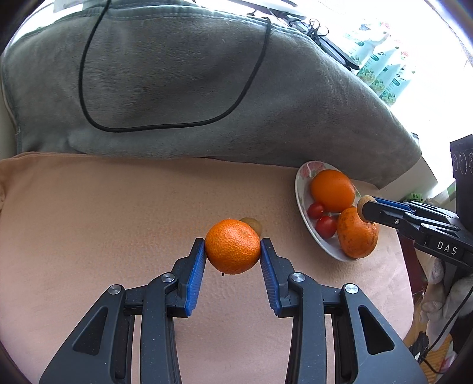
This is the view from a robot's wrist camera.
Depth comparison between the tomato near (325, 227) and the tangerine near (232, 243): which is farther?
tomato

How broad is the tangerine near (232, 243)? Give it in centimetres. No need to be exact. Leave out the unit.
3

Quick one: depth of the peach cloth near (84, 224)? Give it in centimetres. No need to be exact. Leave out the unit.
15

